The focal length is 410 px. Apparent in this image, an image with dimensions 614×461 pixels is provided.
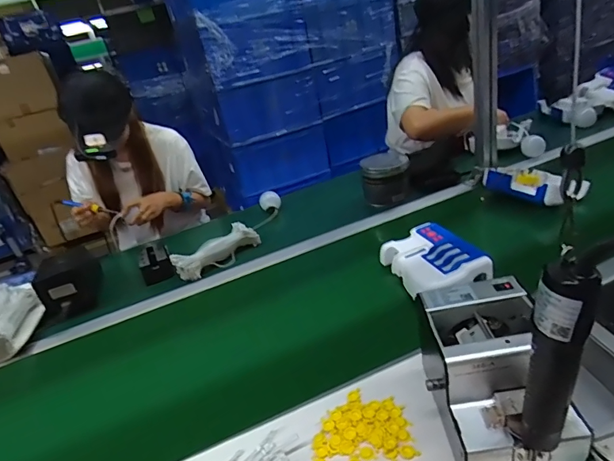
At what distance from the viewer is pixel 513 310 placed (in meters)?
0.506

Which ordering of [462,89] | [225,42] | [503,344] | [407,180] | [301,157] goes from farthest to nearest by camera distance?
[301,157]
[225,42]
[462,89]
[407,180]
[503,344]

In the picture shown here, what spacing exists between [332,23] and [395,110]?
2.716 ft

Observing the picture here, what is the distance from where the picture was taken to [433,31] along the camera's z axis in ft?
4.181

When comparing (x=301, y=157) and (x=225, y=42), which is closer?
(x=225, y=42)

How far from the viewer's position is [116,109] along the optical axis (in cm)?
106.1

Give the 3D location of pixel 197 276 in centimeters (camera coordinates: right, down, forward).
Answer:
(-25.2, 10.5, 94.6)

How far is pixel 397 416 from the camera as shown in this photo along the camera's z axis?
0.543m

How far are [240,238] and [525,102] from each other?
0.861 meters

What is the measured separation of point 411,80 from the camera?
1.253 m

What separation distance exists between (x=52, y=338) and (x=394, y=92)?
1.153 meters

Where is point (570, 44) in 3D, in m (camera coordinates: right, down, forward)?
(1.218, -0.861, 1.895)

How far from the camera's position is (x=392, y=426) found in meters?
0.529

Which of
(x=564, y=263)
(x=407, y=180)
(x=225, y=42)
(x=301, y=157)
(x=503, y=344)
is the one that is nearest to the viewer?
(x=564, y=263)

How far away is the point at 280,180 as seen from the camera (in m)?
2.202

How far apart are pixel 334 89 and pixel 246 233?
1.322 m

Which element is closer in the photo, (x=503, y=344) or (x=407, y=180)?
(x=503, y=344)

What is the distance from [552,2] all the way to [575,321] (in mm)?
2213

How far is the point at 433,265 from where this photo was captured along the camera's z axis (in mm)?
729

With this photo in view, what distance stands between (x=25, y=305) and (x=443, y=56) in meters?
1.336

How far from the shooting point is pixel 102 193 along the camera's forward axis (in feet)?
4.135

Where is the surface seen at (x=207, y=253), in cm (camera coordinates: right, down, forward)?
(-23.3, 5.4, 95.9)

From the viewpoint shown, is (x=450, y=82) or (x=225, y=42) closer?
(x=450, y=82)
